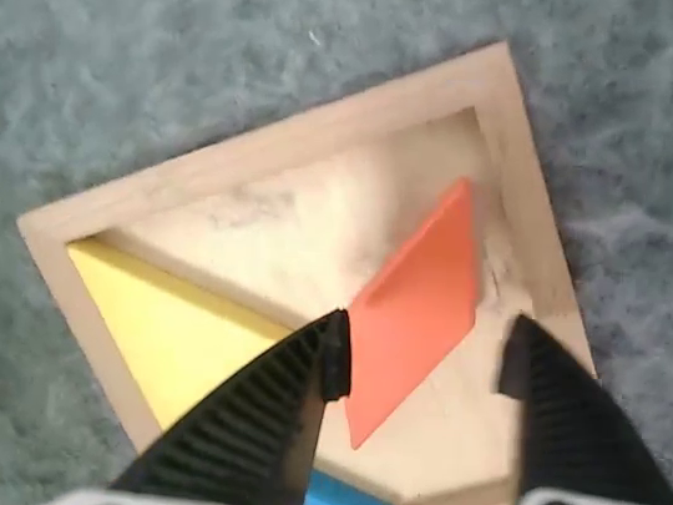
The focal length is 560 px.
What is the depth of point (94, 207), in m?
0.14
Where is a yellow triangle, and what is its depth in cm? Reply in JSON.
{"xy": [172, 322], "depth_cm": 13.8}
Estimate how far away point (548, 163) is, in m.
0.13
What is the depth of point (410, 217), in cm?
13.5
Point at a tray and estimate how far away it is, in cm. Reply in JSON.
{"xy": [283, 139], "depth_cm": 12.5}
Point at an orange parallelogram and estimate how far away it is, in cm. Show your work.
Position in the image: (415, 308)
Edges: (371, 280), (451, 349)
Apparent size = √((451 − 371)² + (349 − 280)²) = 106 px
Physical size ≈ 2.6 cm
Depth = focal length × physical size / apparent size = 560 × 2.6 / 106 = 13.7 cm
